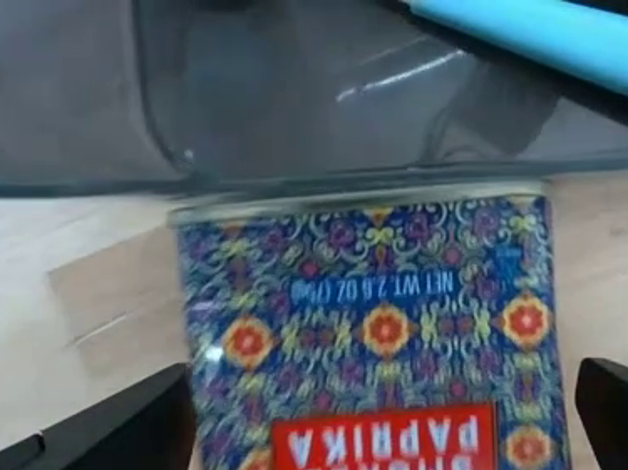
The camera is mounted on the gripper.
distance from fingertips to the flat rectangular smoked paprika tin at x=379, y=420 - 0.5in
